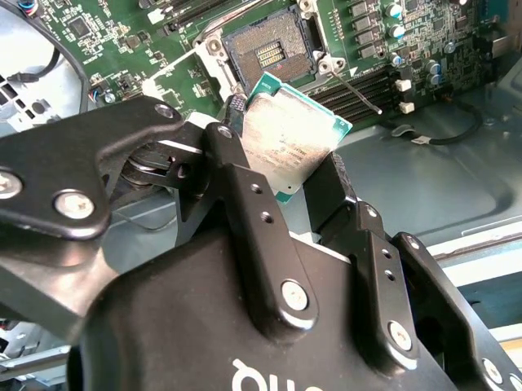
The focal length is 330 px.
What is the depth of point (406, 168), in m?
0.241
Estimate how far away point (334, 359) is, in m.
0.067
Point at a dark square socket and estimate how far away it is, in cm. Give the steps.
Position in the image: (269, 54)
Opposite edges: (234, 66), (306, 37)
Size in pixels = sqrt((306 - 234)**2 + (66 - 37)**2) = 78 px
Physical size ~ 5.9 cm
Distance = focal length * physical size / size in pixels = 330 * 5.9 / 78 = 25.0 cm
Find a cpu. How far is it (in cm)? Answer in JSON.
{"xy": [289, 138], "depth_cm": 14.8}
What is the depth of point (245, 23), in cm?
23.6
